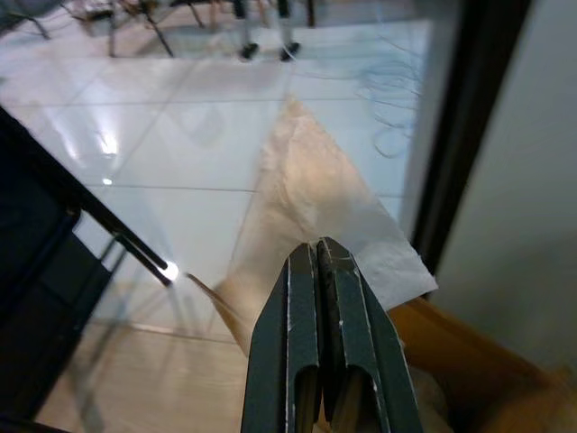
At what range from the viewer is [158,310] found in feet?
2.967

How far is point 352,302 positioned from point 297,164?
0.211 feet

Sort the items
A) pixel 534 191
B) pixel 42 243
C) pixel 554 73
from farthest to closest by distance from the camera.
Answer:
pixel 42 243 → pixel 534 191 → pixel 554 73

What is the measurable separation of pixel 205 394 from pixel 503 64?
80.4 centimetres

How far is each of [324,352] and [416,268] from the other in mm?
61

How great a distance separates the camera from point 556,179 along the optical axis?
1.078 feet

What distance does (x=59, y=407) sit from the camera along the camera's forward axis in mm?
800

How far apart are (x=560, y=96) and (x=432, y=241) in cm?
20.2

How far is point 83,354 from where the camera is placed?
33.75 inches

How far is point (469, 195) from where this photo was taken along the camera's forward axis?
363mm

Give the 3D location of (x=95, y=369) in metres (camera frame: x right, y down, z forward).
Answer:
(-0.456, 0.354, 0.836)

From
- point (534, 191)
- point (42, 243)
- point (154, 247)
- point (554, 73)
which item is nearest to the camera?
point (554, 73)

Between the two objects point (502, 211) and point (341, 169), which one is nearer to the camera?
point (341, 169)

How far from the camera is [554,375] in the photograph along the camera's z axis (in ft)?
1.260

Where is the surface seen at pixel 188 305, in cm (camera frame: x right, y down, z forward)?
(-25.7, 22.2, 90.5)

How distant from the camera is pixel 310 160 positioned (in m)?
0.128

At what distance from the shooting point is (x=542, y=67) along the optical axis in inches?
10.08

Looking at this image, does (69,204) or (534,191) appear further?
(69,204)

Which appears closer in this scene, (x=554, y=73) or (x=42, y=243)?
(x=554, y=73)

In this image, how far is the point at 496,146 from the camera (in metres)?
0.314

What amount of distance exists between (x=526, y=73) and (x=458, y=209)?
154 millimetres

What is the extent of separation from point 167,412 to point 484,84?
2.738 ft

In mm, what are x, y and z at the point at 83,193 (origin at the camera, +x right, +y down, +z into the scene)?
(-401, -43, 696)
